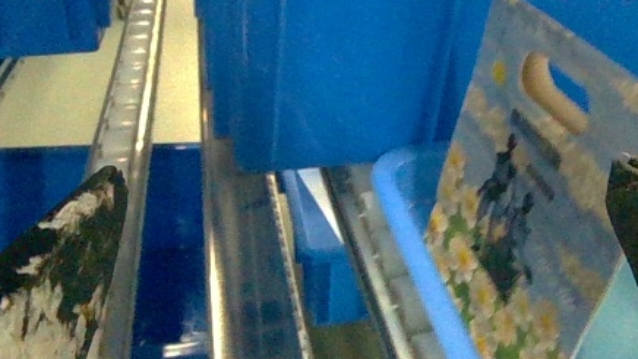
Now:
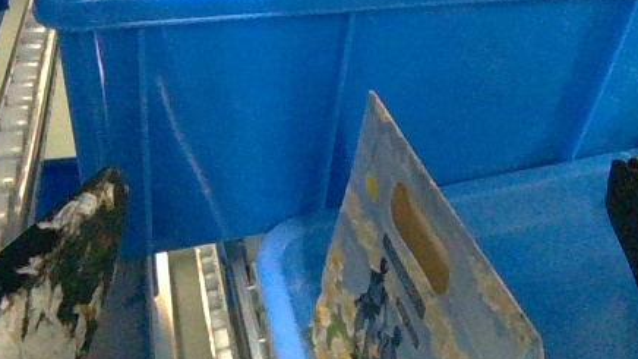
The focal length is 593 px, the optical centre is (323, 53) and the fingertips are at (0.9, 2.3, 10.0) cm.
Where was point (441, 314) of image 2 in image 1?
[581, 153]
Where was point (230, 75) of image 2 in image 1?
out of view
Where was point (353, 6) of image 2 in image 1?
out of view
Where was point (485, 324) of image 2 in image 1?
[632, 133]
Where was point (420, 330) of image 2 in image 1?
[555, 181]
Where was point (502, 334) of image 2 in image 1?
out of view
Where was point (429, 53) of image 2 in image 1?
out of view
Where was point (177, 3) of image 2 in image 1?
out of view
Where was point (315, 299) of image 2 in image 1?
[429, 211]
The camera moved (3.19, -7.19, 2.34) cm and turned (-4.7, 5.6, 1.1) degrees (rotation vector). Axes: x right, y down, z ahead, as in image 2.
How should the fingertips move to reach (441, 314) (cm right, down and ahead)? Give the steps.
Match in image 1: (581, 153)
Lens distortion: small
With the camera's turn undone = (581, 153) rotated by (4.7, -5.6, -1.1) degrees = (514, 97)
Shift in y = 97 - 314 = -217 px
Pixels from centre = 97 - 53 = 44 px
Depth = (focal length * move down - pixels from centre * move ahead) / shift = (593 * (-7.19) - 44 * 2.34) / (-217) = (-4263.67 - 102.96) / (-217) = -4366.63 / (-217) = 20.1 cm
Right of the camera = (x - centre x) * depth / focal length = (441 - 323) * 20.1 / 593 = 4.0 cm
Down from the camera = (y - centre y) * depth / focal length = (314 - 53) * 20.1 / 593 = 8.8 cm
Offset = (right, down, depth) - fingertips = (4.0, 8.8, 20.1) - (0.9, 2.3, 10.0) = (3.1, 6.5, 10.1) cm
If I closed now, would that point be between the fingertips? no
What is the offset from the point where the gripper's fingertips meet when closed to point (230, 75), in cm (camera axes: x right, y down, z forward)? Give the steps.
Match in image 1: out of view, so can't triangulate
Depth ≈ 28.1 cm
Right of the camera = (x - centre x) * depth / focal length = (230 - 323) * 28.1 / 593 = -4.4 cm
Down from the camera = (y - centre y) * depth / focal length = (75 - 53) * 28.1 / 593 = 1.0 cm
Offset = (right, down, depth) - fingertips = (-4.4, 1.0, 28.1) - (0.9, 2.3, 10.0) = (-5.3, -1.3, 18.1) cm
If I closed now, would that point be between the fingertips? no
